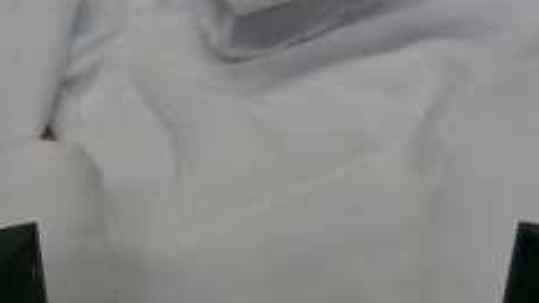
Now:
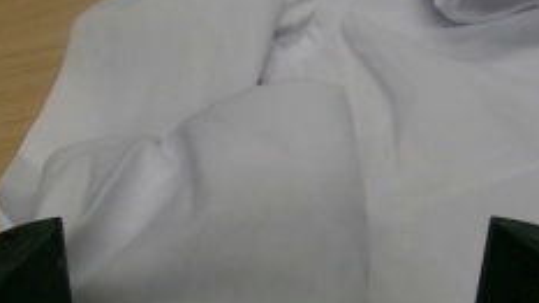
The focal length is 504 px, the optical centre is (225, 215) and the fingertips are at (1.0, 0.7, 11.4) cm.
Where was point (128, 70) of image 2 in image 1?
out of view
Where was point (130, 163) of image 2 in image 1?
out of view
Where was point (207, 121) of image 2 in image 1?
out of view
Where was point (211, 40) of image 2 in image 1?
out of view
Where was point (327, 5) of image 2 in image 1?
[114, 52]
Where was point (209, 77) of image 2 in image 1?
out of view
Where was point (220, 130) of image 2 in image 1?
out of view
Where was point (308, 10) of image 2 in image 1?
[95, 58]
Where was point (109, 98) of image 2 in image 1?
out of view
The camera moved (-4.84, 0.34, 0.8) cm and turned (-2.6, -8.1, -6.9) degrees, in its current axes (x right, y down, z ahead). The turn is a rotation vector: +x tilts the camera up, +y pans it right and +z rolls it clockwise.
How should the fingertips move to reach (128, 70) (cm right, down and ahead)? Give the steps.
In image 1: out of view, so can't triangulate
Depth by eye ≈ 19.1 cm
Right of the camera = (x − centre x) × depth ÷ focal length = (128 − 225) × 19.1 ÷ 504 = -3.7 cm
Down from the camera = (y − centre y) × depth ÷ focal length = (70 − 215) × 19.1 ÷ 504 = -5.5 cm
Offset = (right, down, depth) − fingertips = (-3.7, -5.5, 19.1) − (1.0, 0.7, 11.4) = (-4.7, -6.2, 7.7) cm
If I closed now, would that point be between the fingertips? no
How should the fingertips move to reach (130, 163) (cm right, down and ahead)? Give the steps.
In image 1: out of view, so can't triangulate
Depth by eye ≈ 11.7 cm
Right of the camera = (x − centre x) × depth ÷ focal length = (130 − 225) × 11.7 ÷ 504 = -2.2 cm
Down from the camera = (y − centre y) × depth ÷ focal length = (163 − 215) × 11.7 ÷ 504 = -1.2 cm
Offset = (right, down, depth) − fingertips = (-2.2, -1.2, 11.7) − (1.0, 0.7, 11.4) = (-3.2, -1.9, 0.3) cm
If I closed now, would that point be between the fingertips? maybe
